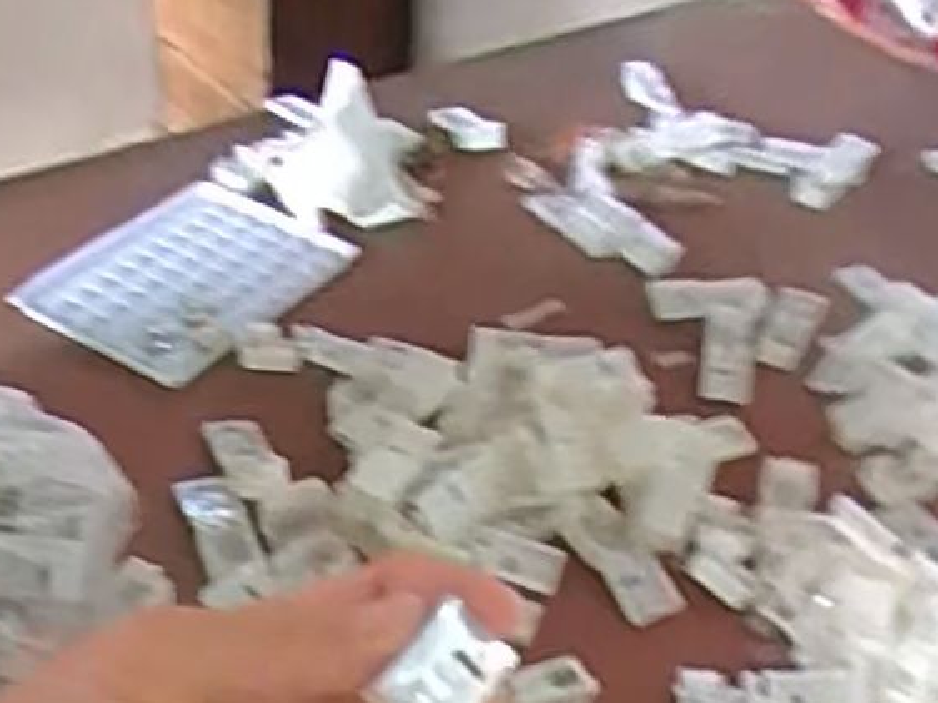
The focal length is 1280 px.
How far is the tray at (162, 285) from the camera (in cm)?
57.4
